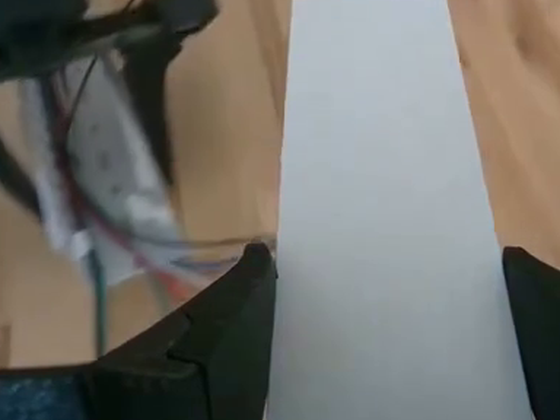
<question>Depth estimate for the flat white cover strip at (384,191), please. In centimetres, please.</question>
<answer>about 11.0 cm</answer>
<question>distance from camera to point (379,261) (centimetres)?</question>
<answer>about 10.3 cm</answer>
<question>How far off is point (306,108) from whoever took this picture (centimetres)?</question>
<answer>about 12.7 cm</answer>
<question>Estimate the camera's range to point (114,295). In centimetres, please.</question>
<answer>about 26.9 cm</answer>
